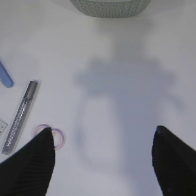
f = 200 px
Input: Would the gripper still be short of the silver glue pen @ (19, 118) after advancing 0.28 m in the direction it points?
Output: no
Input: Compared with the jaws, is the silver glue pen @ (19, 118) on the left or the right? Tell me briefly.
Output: From what I can see, left.
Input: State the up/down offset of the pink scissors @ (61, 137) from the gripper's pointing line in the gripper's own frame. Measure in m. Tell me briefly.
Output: A correction of 0.141 m down.
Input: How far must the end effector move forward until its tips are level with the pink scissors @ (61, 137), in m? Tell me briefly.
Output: It's 0.181 m.
